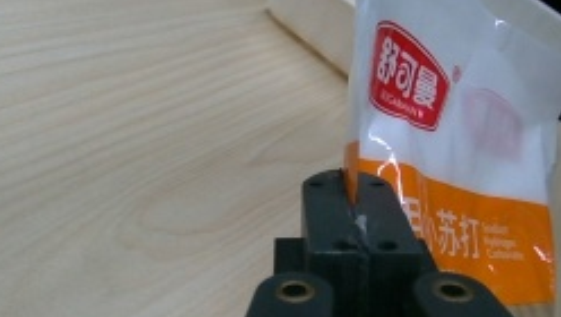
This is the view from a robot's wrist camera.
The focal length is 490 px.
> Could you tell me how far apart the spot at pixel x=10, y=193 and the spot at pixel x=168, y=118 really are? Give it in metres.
~0.087 metres
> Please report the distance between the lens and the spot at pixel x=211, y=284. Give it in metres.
~0.194 metres
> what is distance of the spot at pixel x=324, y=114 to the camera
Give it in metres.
~0.318 metres
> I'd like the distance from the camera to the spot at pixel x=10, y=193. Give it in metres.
~0.190 metres
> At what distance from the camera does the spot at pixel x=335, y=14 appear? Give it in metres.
~0.342 metres
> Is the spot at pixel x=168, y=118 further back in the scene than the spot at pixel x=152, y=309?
Yes
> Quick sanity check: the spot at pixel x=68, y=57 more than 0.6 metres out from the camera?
No
